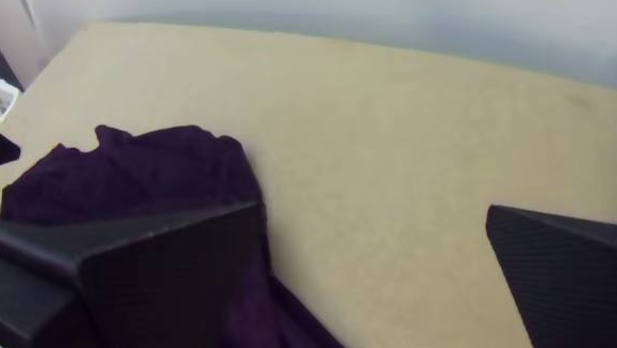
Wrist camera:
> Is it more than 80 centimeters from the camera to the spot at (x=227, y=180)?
Nope
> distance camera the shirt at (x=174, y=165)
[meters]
Approximately 0.360 meters
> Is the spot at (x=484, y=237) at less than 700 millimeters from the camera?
Yep
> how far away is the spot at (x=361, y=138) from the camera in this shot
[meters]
Approximately 0.359 meters
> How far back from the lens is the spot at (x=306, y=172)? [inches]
Approximately 13.6 inches
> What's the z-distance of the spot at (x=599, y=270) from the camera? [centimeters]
Approximately 5.0 centimeters
